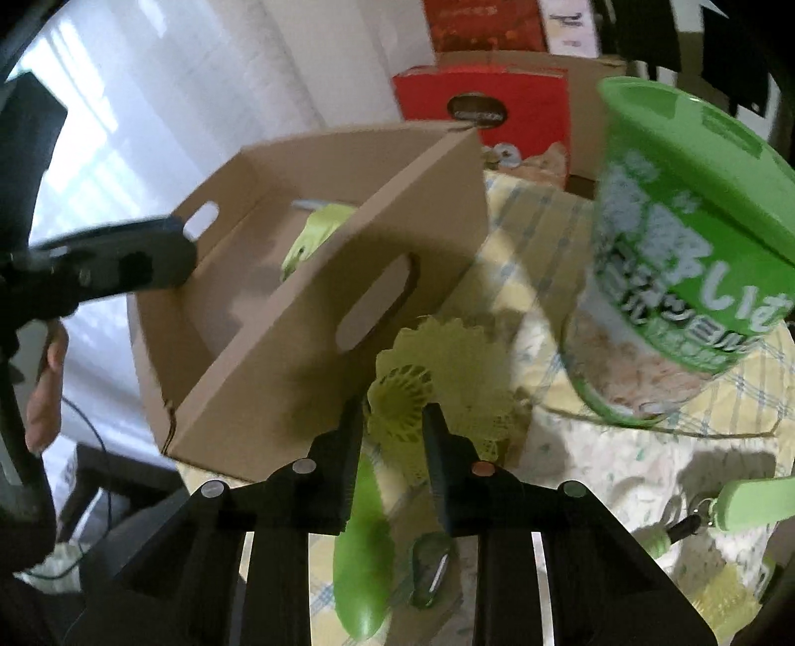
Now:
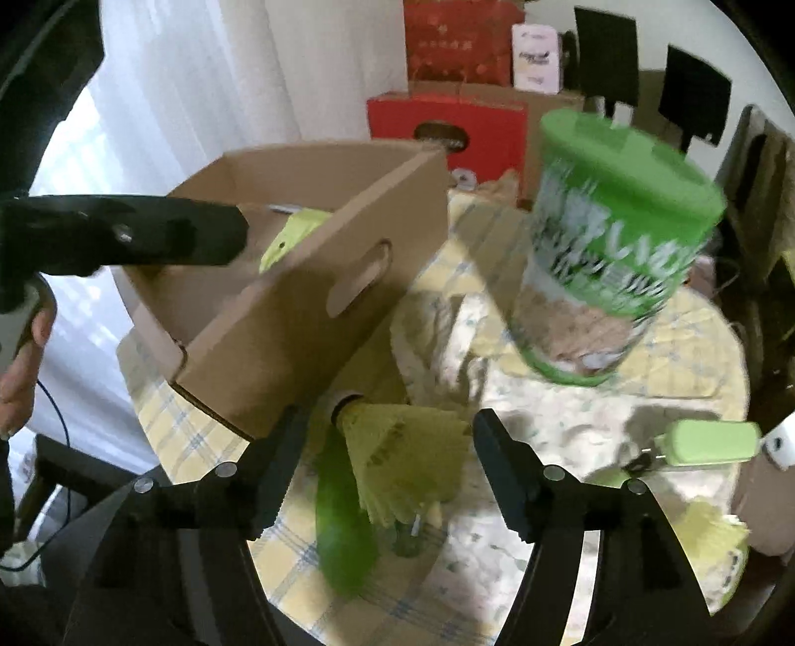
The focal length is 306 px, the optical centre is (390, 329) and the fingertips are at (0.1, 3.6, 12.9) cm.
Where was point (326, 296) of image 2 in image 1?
[334, 332]
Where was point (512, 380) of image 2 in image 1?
[561, 422]
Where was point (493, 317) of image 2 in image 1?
[544, 340]
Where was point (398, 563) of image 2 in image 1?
[411, 614]
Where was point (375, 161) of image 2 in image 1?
[397, 148]
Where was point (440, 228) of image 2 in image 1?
[480, 221]
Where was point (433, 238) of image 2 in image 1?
[472, 237]
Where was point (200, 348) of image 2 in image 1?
[190, 412]
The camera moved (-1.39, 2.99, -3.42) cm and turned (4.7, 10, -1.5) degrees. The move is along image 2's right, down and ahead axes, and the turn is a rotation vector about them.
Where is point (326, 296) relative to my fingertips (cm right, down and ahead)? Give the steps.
Same point in image 1: (334, 332)
Lens distortion: small
With the camera's turn undone = (334, 332) rotated by (-4.7, -10, 1.5) degrees = (276, 356)
Shift in y = 356 − 296 = 60 px
Pixels from centre = 356 − 329 = 27 px
Depth = (focal length × move down − pixels from centre × move ahead) ÷ shift = (306 × 2.99 − 27 × (-3.42)) ÷ 60 = (914.94 − (-92.34)) ÷ 60 = 1007.28 ÷ 60 = 16.8 cm
Right of the camera = (x − centre x) × depth ÷ focal length = (326 − 390) × 16.8 ÷ 306 = -3.5 cm
Down from the camera = (y − centre y) × depth ÷ focal length = (296 − 329) × 16.8 ÷ 306 = -1.8 cm
From the fingertips = (right, down, depth) − fingertips = (-3.5, -1.8, 16.8) − (0.1, 3.6, 12.9) = (-3.6, -5.4, 3.9) cm
Between the fingers? no
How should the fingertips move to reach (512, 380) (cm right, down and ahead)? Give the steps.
Same point in image 1: (561, 422)
Lens distortion: too large to triangulate
Estimated depth ≈ 17.5 cm
Right of the camera ≈ 7.5 cm
Down from the camera ≈ 3.1 cm
From the fingertips = (right, down, depth) − fingertips = (7.5, 3.1, 17.5) − (0.1, 3.6, 12.9) = (7.4, -0.5, 4.6) cm
Between the fingers? no
